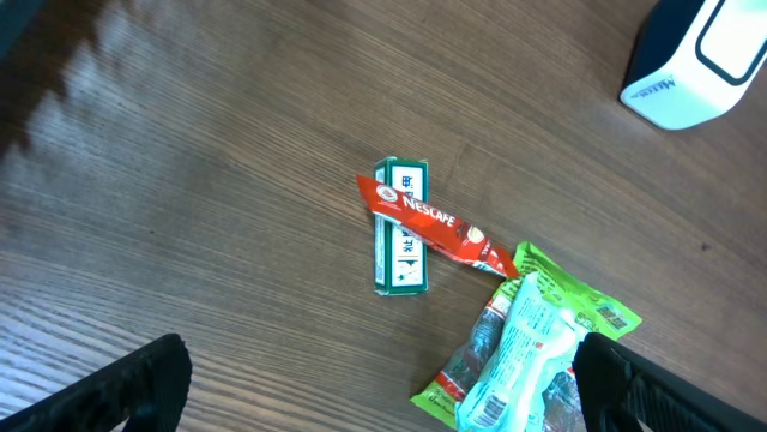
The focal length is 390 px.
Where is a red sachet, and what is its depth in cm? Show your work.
Position in the image: (444, 232)
Endpoints: (428, 244), (443, 213)
Apparent size = √((443 - 428)² + (244 - 213)²) = 34 px
True size ≈ 2.5 cm
Distance from the camera = focal length × true size / apparent size = 390 × 2.5 / 34 = 28.7 cm
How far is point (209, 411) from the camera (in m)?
0.255
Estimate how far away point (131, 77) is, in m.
0.247
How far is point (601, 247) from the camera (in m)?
0.371
